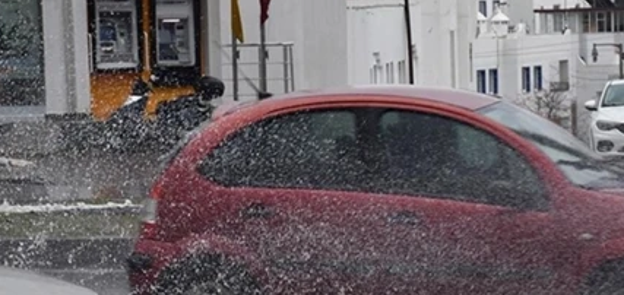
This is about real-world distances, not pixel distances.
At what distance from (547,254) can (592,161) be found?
3.01 feet

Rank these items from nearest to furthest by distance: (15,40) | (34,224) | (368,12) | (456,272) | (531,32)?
(456,272) < (34,224) < (15,40) < (368,12) < (531,32)

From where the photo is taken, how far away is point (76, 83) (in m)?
30.6

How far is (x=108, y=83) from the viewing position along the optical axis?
100 feet

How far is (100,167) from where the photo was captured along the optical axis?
86.8 feet

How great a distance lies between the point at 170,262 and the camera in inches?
401

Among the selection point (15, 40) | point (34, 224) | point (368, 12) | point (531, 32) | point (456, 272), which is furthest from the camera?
point (531, 32)

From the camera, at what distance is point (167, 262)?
10.2 metres

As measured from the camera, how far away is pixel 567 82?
6299 centimetres

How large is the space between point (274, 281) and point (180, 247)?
22.6 inches

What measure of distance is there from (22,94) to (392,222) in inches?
883

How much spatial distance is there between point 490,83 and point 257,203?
162 feet

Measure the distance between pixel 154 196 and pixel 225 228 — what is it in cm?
57

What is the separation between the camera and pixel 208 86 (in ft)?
96.0

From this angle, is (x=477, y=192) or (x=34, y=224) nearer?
(x=477, y=192)

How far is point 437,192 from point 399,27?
35.7 metres

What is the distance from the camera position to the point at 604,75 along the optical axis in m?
64.9

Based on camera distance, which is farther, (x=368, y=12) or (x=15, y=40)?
(x=368, y=12)

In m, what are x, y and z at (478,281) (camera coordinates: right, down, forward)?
(0.93, 0.75, 9.86)

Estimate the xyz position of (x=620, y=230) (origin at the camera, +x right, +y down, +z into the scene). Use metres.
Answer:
(1.68, 0.45, 9.63)

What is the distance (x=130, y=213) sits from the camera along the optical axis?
60.9 feet

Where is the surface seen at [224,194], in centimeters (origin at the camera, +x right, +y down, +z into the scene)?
(-50, 27, 1021)

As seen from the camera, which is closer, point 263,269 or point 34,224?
point 263,269
